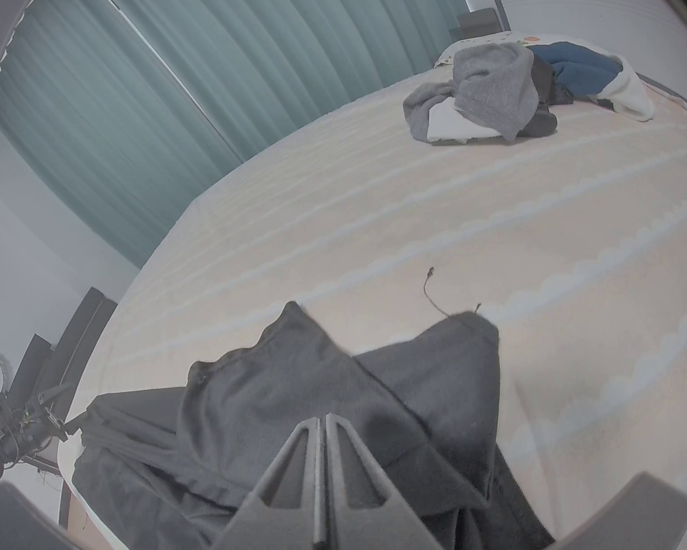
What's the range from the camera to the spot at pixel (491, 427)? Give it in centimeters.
Around 9.3cm.

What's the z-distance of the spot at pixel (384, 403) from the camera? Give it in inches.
Around 4.7in.

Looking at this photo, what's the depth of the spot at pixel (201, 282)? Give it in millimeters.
358mm, roughly.

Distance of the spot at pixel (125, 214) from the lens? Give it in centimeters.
Around 146.7cm.

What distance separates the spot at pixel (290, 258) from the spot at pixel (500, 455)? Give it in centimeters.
Best guess: 26.5cm.

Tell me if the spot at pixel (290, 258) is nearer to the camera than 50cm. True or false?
True.

